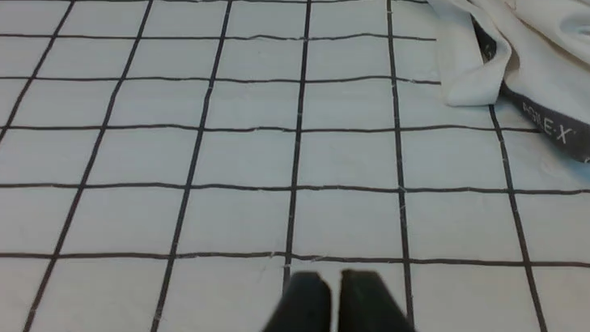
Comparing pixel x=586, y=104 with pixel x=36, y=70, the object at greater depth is pixel x=36, y=70.
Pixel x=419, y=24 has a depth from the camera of 16.0 inches.
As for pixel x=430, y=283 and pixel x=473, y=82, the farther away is pixel x=473, y=82.
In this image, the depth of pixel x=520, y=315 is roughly 10.5 inches.
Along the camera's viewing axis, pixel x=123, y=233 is 11.9 inches out.
